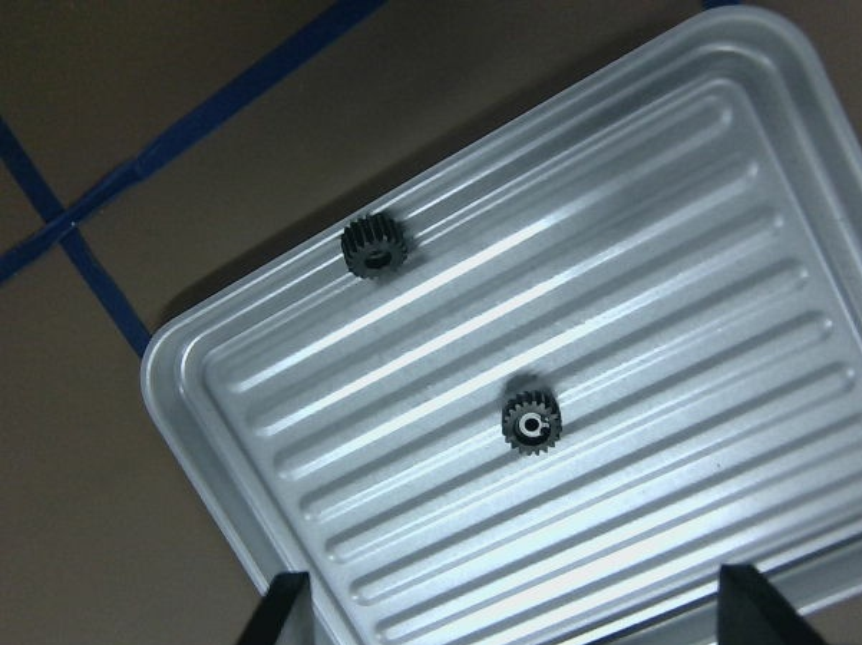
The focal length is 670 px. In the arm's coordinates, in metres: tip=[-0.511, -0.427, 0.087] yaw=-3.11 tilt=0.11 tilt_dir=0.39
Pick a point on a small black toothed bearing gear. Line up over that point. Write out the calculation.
Small black toothed bearing gear: pixel (531, 419)
Going straight down, the gripper lands at: (518, 461)
Gap right in the image ≈ 0.005 m
Gap up in the image ≈ 0.018 m
Image right, in the arm's axes = (cos(yaw), sin(yaw)) = (cos(-3.11), sin(-3.11)) = (-1.000, -0.032)
Image up, in the arm's axes = (-sin(yaw), cos(yaw)) = (0.032, -1.000)
Move = gap right × image right + gap up × image up = 0.005 × (-1.000, -0.032) + 0.018 × (0.032, -1.000) = (-0.004, -0.018) m
New position = tip + move = (-0.511, -0.427) + (-0.004, -0.018) = (-0.515, -0.445) m
Distance to move = √((-0.004)² + (-0.018)²) = 0.018 m
Lined up already (within 0.02 m)? 0.018 < 0.02, so yes
